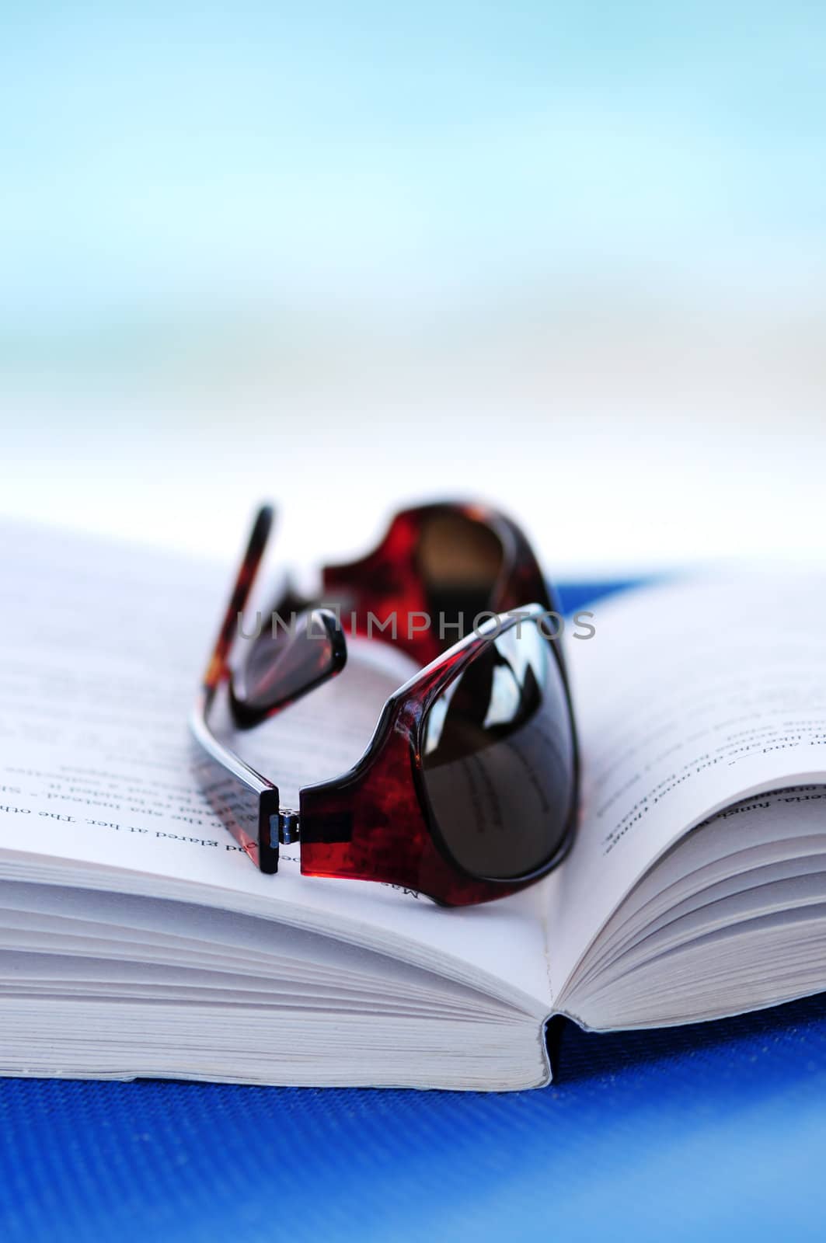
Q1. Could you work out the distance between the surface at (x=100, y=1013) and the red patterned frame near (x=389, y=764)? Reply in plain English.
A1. Roughly 0.068m in a straight line.

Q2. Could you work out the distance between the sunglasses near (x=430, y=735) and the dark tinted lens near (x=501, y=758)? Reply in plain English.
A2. Roughly 0.021m in a straight line.

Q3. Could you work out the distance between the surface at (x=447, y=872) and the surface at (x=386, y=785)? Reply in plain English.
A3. Roughly 0.019m in a straight line.

